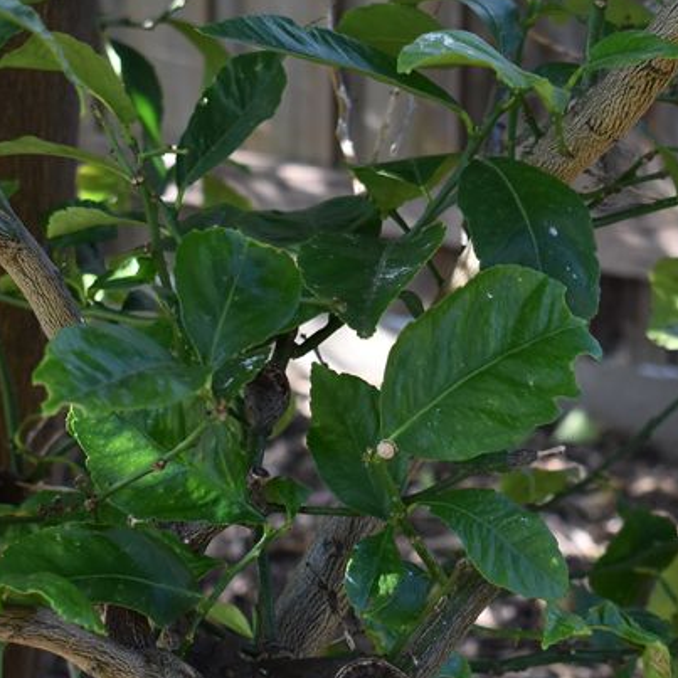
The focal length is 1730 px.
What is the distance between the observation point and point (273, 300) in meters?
0.76

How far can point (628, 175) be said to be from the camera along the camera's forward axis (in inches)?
42.1

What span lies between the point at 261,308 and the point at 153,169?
68 cm

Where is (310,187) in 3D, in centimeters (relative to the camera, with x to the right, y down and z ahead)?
(-6, -34, 387)

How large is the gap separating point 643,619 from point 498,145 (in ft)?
1.09

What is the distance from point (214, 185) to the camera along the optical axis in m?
1.55

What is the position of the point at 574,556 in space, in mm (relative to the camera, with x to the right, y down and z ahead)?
(413, 381, 3054)

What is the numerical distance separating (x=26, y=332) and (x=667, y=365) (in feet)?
8.41

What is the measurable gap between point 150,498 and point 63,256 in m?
0.44

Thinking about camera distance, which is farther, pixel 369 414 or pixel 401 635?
pixel 401 635

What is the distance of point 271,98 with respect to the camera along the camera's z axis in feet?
3.48

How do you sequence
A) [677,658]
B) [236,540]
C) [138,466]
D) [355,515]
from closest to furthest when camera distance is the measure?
[138,466] → [355,515] → [677,658] → [236,540]

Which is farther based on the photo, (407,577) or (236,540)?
(236,540)

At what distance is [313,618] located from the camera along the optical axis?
1.04m

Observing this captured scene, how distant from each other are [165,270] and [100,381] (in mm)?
265

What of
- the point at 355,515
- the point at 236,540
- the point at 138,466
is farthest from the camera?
the point at 236,540

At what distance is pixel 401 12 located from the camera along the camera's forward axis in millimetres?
1064

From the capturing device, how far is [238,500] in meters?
0.80

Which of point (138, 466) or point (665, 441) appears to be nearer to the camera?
point (138, 466)

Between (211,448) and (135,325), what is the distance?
0.20m

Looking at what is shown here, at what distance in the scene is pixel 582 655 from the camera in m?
1.17

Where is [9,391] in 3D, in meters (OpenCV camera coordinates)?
(-0.24, 0.04, 1.23)

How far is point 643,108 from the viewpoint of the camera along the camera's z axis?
0.93 m
